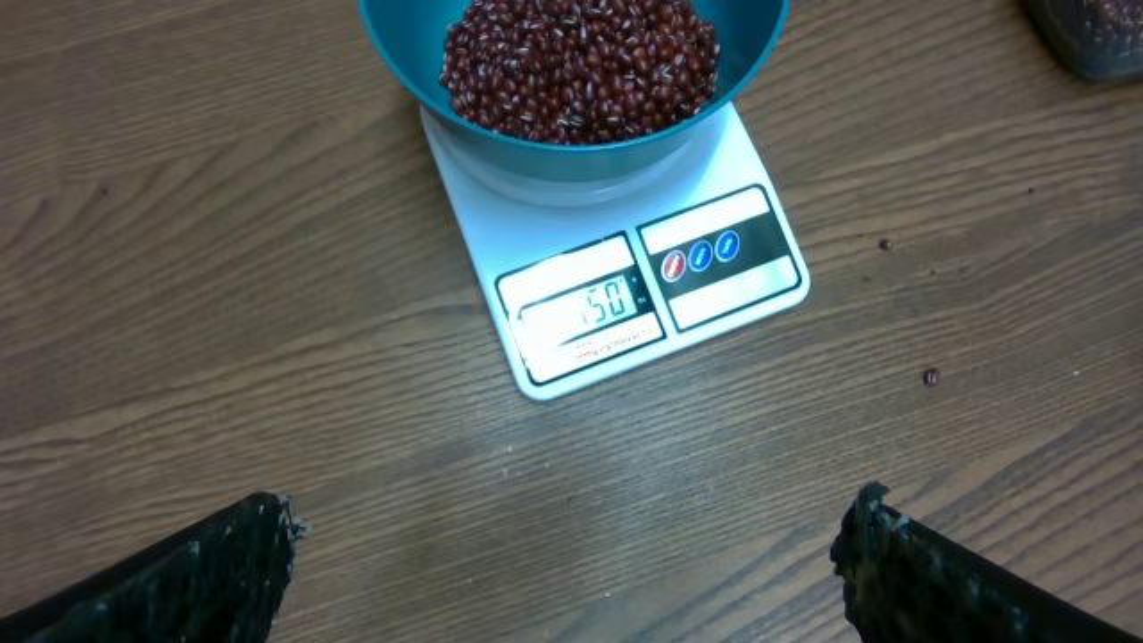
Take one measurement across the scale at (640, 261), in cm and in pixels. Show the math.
Real size ≈ 15.2 cm
Opposite edges: (471, 261), (758, 156)
Size in pixels = √((758 − 471)² + (261 − 156)²) = 306 px
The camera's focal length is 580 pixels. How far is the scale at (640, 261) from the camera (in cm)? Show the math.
Distance = focal length × real size ÷ size in pixels = 580 × 15.2 ÷ 306 = 28.8 cm
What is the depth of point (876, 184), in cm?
31.3
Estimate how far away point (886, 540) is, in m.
0.085
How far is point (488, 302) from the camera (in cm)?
27.6
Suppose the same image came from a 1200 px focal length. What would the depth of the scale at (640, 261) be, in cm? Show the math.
Distance = focal length × real size ÷ size in pixels = 1200 × 15.2 ÷ 306 = 59.6 cm
